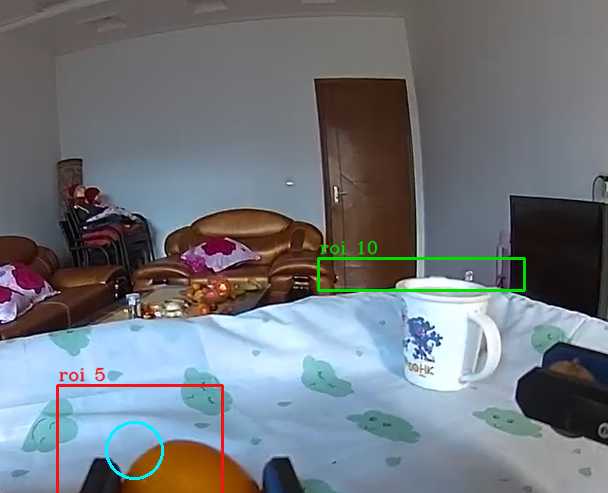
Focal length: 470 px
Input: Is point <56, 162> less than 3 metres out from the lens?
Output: Nope
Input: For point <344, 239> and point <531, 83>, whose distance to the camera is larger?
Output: Point <344, 239>
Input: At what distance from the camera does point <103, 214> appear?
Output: ~4.00 metres
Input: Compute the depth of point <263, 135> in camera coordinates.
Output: ~4.41 metres
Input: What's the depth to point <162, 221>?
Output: ~4.41 metres
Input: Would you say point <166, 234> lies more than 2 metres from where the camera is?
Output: Yep
